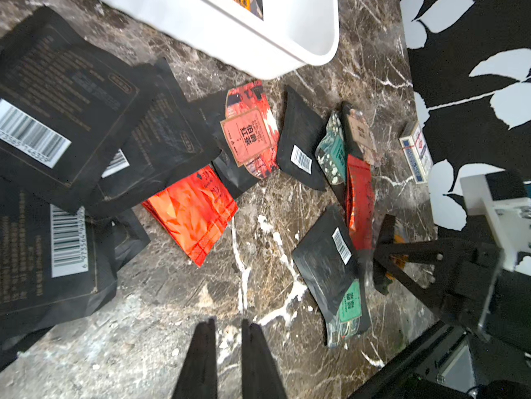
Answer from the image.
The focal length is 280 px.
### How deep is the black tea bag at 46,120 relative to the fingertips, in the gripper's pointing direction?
7.8 centimetres

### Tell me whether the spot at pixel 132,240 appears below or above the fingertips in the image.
above

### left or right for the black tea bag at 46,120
left

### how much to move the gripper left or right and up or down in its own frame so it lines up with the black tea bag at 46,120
9.7 centimetres to the left, then 4.8 centimetres up

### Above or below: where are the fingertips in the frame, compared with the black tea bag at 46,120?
below

